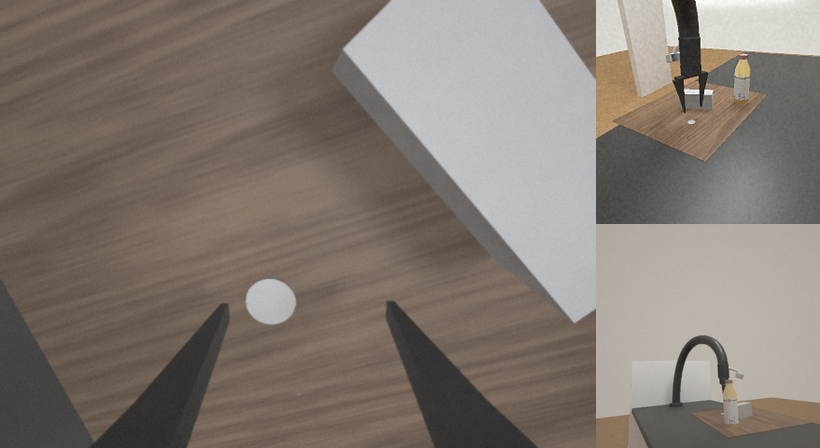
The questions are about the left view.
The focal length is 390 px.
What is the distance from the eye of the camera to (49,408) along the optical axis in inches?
8.41

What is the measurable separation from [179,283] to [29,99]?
4.07 inches

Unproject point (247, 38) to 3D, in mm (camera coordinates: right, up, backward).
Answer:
(-21, 76, -158)

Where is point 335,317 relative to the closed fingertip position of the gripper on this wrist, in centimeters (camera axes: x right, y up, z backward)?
(1.5, -1.3, -3.9)

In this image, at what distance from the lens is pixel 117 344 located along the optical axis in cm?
19.9

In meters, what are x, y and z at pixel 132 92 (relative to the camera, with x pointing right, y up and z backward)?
(-0.071, 0.056, -0.165)

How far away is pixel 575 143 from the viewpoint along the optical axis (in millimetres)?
110

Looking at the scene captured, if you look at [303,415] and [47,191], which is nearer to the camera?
[47,191]

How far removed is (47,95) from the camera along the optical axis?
0.545 feet

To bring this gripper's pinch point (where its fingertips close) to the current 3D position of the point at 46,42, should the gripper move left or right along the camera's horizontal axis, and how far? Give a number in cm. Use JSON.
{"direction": "left", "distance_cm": 10.8}

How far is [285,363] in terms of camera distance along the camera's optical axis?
199 mm

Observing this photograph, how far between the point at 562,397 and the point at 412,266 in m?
0.110

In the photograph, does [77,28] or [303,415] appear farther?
[303,415]

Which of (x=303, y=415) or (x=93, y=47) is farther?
(x=303, y=415)

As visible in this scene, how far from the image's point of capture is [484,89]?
0.349 ft

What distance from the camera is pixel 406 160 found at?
16.9cm

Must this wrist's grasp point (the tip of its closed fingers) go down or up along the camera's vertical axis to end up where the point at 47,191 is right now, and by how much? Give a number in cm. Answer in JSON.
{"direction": "up", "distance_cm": 4.9}

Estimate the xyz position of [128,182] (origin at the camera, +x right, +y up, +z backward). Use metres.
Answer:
(-0.077, 0.019, -0.176)

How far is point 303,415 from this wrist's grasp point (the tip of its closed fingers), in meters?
0.089

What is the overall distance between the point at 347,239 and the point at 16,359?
0.186 meters

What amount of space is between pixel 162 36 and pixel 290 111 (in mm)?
60

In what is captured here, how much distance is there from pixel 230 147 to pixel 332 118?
46 mm

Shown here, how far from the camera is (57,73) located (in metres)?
0.164

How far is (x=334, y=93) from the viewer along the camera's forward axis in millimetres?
162

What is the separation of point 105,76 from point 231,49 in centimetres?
5.5
